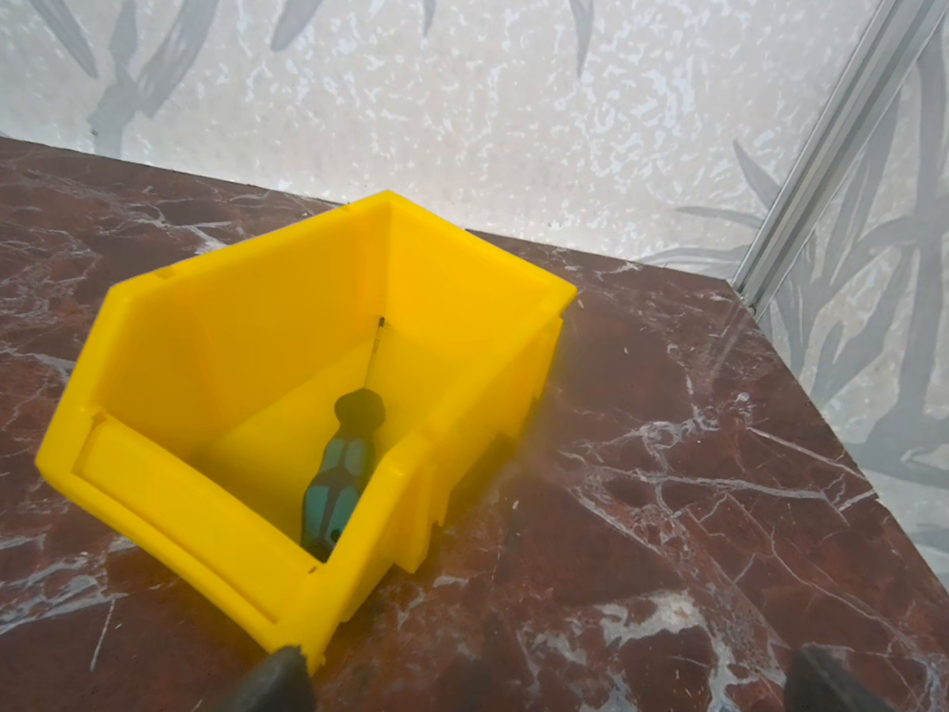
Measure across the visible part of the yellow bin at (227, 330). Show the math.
Real size ≈ 18.4 cm
Edge pixels: (162, 563), (429, 212)
Apparent size = √((429 - 162)² + (563 - 212)²) = 441 px
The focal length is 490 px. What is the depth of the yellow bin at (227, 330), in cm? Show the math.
Depth = focal length × real size / apparent size = 490 × 18.4 / 441 = 20.4 cm
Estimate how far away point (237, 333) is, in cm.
21.7
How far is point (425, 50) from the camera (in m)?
0.395
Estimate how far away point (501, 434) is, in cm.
26.8
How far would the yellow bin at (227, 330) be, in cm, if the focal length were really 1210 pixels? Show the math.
Depth = focal length × real size / apparent size = 1210 × 18.4 / 441 = 50.5 cm
